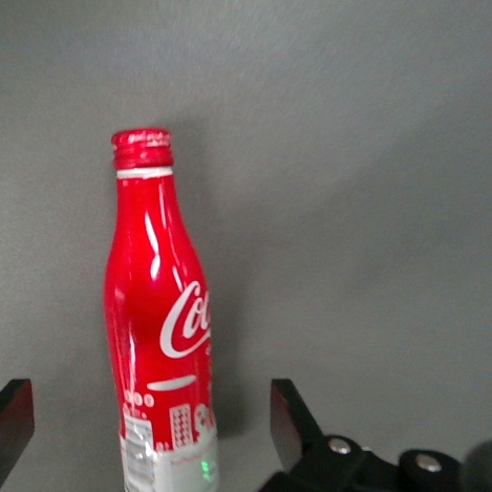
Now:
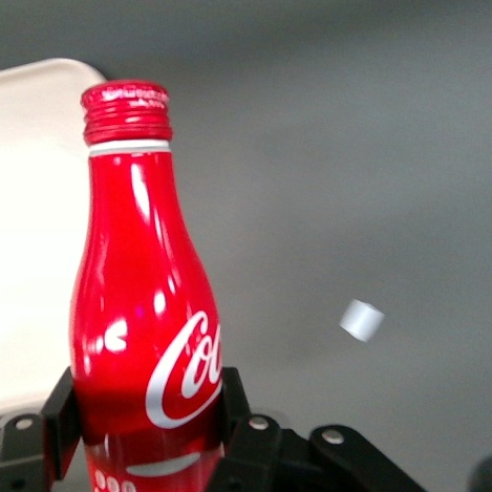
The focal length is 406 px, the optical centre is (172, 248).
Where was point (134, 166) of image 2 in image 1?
moved
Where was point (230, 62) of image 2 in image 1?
out of view
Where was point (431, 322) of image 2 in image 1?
[237, 303]
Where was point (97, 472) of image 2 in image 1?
moved
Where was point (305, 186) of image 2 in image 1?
out of view
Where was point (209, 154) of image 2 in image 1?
out of view
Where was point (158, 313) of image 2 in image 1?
moved
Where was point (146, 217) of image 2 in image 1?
moved
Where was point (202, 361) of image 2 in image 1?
moved
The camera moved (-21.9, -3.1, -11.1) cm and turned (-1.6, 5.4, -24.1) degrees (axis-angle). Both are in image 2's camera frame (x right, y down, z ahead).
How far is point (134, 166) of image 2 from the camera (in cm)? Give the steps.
Same point in image 1: it moved, so can't triangulate
Depth ≈ 11.8 cm
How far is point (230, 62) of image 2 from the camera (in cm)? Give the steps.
Same point in image 1: out of view, so can't triangulate
Depth ≈ 29.9 cm
